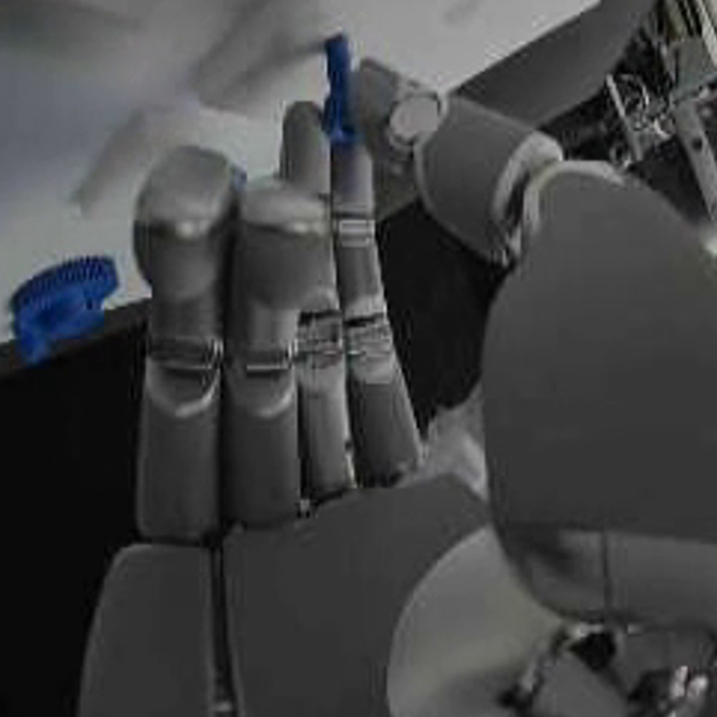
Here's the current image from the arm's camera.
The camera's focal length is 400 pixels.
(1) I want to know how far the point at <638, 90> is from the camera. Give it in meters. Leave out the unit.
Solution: 1.159
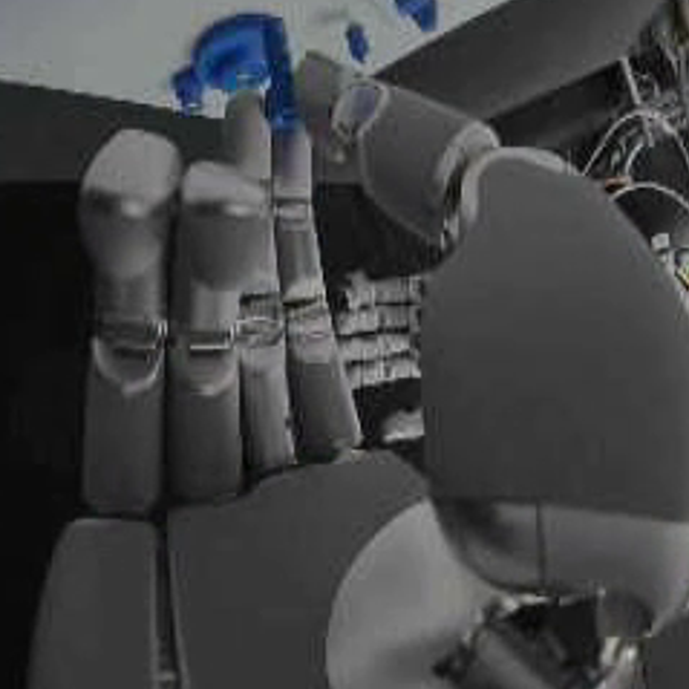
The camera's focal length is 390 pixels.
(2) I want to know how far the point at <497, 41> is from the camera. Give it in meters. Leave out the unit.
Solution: 0.325
